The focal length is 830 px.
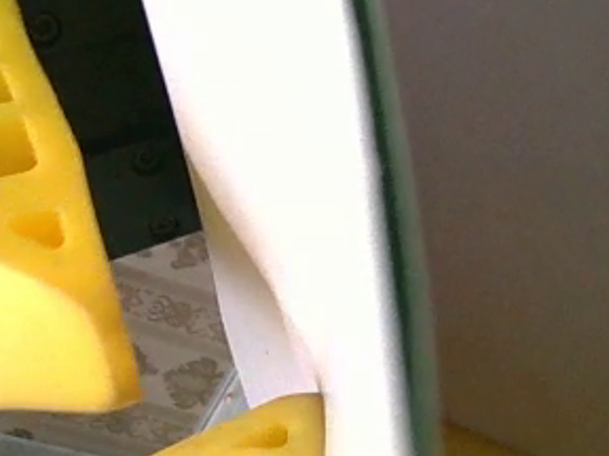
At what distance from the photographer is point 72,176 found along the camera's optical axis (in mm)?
96

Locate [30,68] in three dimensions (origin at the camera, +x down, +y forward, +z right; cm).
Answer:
(-2.1, 10.7, -3.6)

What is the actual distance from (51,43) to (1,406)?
7.1 cm

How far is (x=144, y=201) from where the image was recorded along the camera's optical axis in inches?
6.54

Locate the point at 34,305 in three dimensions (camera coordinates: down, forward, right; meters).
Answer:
(0.008, 0.089, -0.028)

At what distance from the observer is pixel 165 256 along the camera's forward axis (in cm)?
77.4

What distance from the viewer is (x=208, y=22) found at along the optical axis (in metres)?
0.093

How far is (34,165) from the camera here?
99 mm

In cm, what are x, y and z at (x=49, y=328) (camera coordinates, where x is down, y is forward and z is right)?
(1.0, 9.0, -2.7)

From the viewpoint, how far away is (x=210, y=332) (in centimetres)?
83.0

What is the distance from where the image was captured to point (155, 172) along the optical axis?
0.164 metres

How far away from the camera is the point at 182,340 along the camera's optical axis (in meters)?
0.828

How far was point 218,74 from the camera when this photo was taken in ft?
0.318

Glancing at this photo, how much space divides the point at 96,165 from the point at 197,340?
27.06 inches
